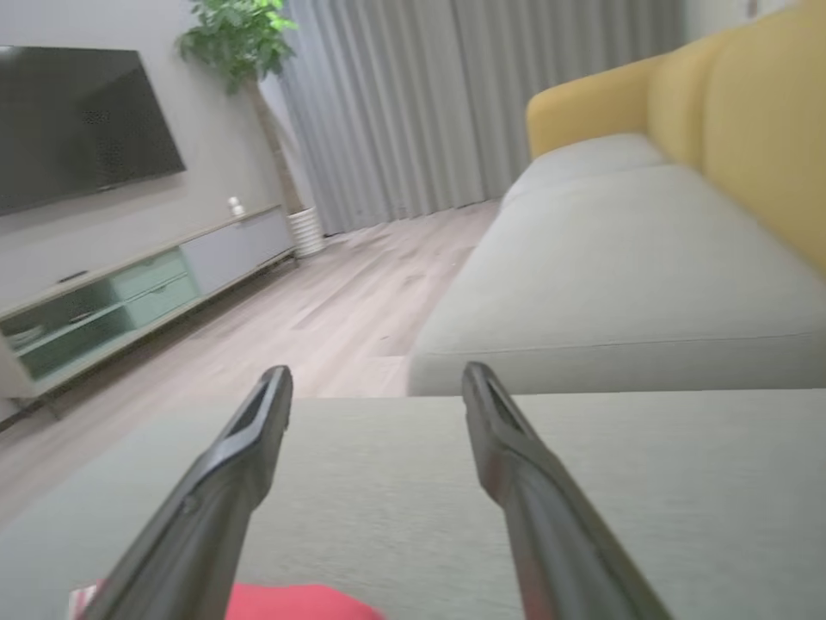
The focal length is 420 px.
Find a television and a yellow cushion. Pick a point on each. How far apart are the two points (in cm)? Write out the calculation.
Television: pixel (45, 113), depth ≈ 208.0 cm
Yellow cushion: pixel (813, 104), depth ≈ 57.1 cm
Offset in the image plane ≈ 243.5 cm
Depth offset = 208.0 − 57.1 = 150.9 cm
Straight-line distance = √(offset in the image plane² + depth offset²) = √(243.5² + 150.9²) = 286.5 cm
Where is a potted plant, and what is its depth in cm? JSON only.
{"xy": [236, 41], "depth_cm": 299.6}
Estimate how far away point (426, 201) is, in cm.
388.9
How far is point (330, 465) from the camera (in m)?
0.395
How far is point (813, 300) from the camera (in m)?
0.473
